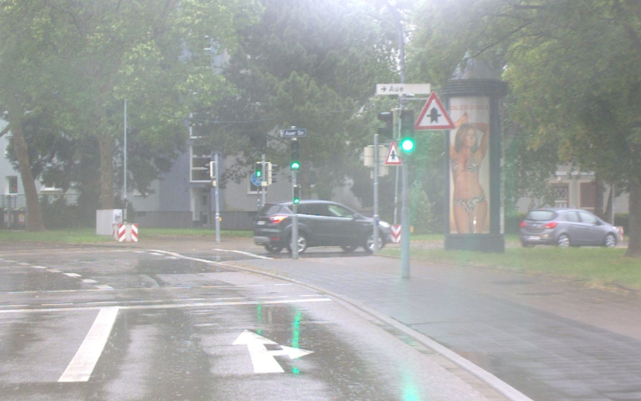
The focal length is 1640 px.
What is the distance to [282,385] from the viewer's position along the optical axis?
45.4 feet

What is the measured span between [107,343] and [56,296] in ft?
31.7

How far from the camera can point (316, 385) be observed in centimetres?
1374

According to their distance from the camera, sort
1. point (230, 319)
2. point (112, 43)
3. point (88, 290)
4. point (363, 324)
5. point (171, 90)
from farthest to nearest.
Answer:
point (171, 90), point (112, 43), point (88, 290), point (230, 319), point (363, 324)

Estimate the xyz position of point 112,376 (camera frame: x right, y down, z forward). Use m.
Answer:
(-1.85, 1.56, 14.62)

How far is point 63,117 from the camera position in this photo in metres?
79.8

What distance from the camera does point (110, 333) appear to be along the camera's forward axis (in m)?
19.7

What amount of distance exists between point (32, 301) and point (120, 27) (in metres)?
42.0

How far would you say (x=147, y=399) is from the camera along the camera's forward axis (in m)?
12.9

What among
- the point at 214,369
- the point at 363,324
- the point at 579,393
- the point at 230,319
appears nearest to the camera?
the point at 579,393

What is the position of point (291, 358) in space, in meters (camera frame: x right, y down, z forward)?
(-0.29, 1.55, 16.27)

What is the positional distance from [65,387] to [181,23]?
212ft

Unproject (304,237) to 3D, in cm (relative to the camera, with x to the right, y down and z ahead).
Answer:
(-50, 112, 5032)

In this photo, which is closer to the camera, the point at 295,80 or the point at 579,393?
the point at 579,393

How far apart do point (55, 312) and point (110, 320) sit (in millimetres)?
2487

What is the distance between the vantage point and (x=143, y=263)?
2628 inches

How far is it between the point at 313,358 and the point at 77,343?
2.78 m

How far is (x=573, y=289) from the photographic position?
26075mm

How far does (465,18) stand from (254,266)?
8553 mm

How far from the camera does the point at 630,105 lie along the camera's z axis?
36791 mm

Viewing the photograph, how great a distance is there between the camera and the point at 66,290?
1157 inches

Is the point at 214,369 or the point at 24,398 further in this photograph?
the point at 214,369

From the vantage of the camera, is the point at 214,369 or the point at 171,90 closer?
the point at 214,369
